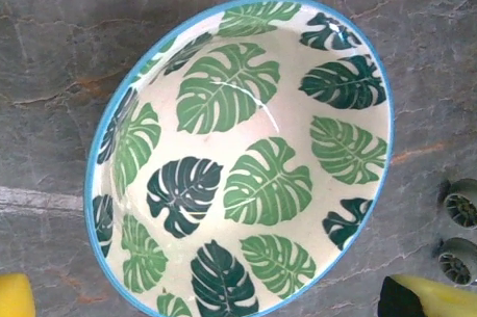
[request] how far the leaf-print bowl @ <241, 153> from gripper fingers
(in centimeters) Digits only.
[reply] 10.4
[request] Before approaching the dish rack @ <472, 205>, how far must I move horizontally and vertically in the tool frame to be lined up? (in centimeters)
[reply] right 17.8, then down 8.1
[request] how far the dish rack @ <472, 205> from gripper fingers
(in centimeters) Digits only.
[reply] 25.2
